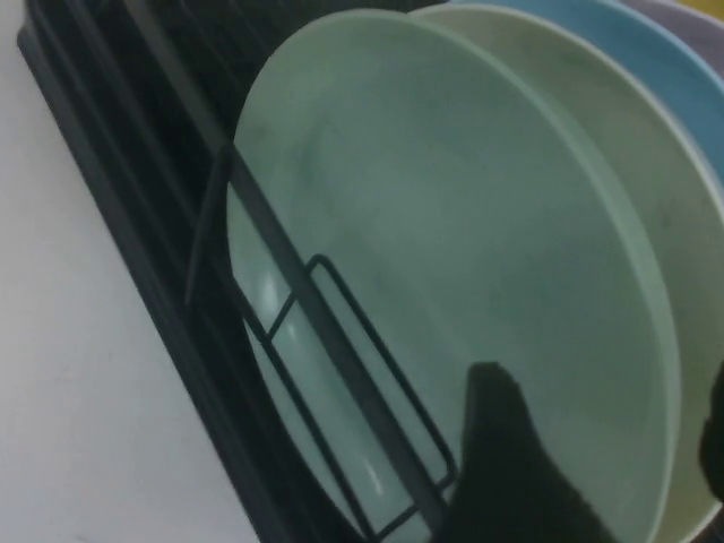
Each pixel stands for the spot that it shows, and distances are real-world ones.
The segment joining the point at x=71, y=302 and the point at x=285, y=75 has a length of 16.2 centimetres.
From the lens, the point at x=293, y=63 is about 21.3 centimetres away.
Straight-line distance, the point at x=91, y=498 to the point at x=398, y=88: 19.7 centimetres.
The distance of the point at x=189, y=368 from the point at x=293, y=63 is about 14.9 centimetres.
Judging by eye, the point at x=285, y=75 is 21.8 centimetres from the camera.
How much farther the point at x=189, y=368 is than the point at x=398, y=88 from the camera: 10.8 centimetres.
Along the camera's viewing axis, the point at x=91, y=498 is 27.0 centimetres out.
